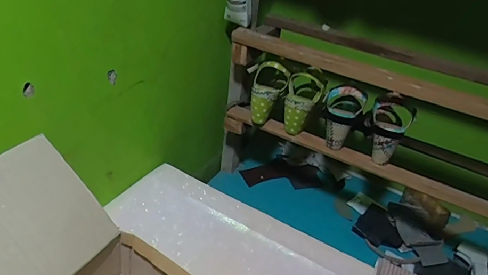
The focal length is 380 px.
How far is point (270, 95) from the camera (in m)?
0.828
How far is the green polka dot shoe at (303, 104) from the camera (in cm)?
84.3
